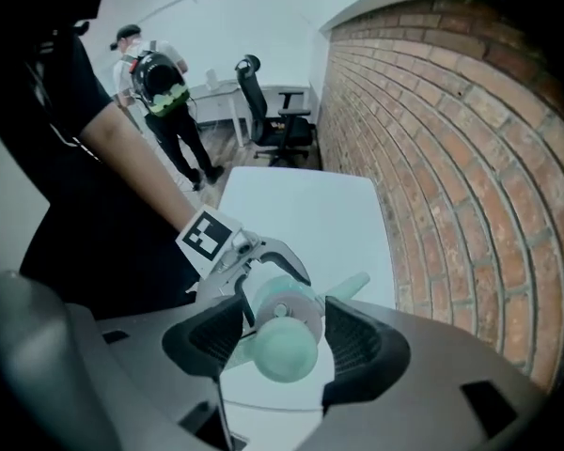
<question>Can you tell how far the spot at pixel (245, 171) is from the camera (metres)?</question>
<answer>Around 0.553m.</answer>
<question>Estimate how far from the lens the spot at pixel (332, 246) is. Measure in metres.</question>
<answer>The depth is 0.412m.</answer>
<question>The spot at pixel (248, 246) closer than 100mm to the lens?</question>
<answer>no</answer>
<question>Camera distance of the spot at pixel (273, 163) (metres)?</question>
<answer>About 1.485m.</answer>
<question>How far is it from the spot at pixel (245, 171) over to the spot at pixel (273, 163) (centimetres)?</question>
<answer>Approximately 103.8cm.</answer>
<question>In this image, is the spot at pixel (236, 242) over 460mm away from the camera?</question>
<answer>no</answer>
